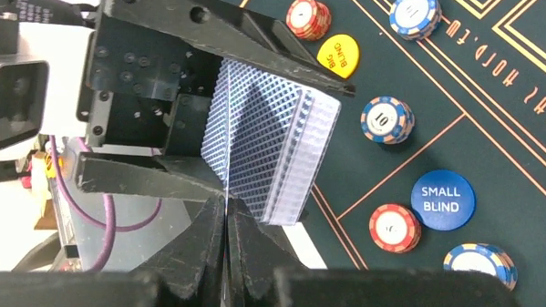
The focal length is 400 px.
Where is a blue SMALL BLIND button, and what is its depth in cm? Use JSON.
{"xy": [441, 199], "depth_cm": 31.7}
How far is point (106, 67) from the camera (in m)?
0.20
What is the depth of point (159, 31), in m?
0.21
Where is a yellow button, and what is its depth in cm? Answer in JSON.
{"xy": [338, 56], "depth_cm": 40.2}
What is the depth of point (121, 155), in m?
0.22
